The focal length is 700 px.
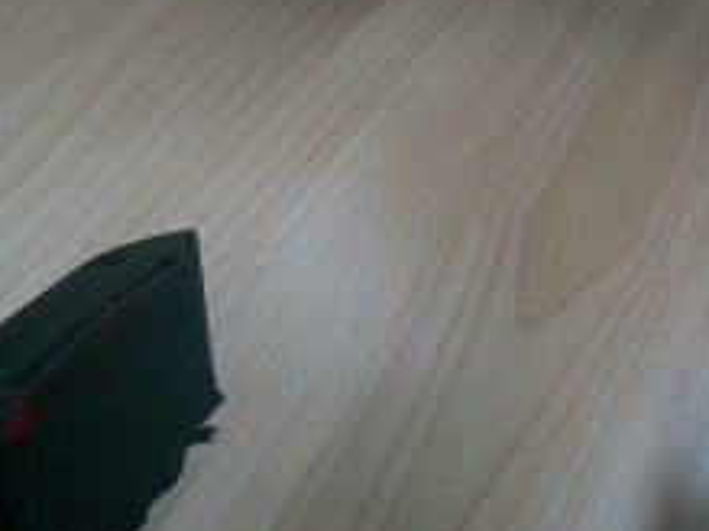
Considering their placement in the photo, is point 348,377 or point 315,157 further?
point 315,157

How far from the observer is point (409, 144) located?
155mm

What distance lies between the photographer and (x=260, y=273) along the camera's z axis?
139 mm

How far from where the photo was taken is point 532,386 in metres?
0.120

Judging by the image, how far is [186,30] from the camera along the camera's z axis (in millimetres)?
184

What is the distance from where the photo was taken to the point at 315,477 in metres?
0.116

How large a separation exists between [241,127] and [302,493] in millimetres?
84

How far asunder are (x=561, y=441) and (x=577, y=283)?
32mm

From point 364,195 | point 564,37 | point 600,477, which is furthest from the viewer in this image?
point 564,37

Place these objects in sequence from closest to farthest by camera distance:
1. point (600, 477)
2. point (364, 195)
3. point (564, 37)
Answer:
1. point (600, 477)
2. point (364, 195)
3. point (564, 37)

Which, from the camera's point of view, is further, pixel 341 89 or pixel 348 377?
pixel 341 89

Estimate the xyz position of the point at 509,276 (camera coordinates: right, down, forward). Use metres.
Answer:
(0.030, 0.002, 0.133)

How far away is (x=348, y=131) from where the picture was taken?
0.522ft

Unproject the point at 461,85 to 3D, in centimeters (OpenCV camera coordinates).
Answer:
(2.6, -4.3, 16.4)

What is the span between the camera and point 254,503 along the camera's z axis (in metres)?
0.115

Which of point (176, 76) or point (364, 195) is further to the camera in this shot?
point (176, 76)

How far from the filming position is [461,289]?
0.132m

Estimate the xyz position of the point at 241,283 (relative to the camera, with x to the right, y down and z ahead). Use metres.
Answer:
(-0.021, 0.003, 0.139)

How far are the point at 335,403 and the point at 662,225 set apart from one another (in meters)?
0.074

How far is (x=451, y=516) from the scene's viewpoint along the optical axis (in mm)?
109

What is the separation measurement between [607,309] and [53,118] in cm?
12.9

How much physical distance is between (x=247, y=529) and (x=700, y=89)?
13.6 centimetres

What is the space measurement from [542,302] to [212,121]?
8.5 cm
